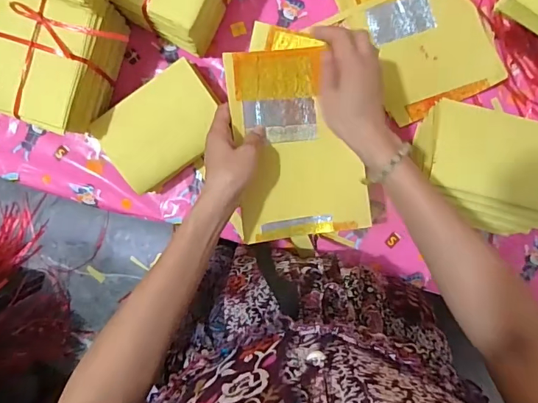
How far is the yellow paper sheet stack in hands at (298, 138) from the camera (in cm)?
52.1
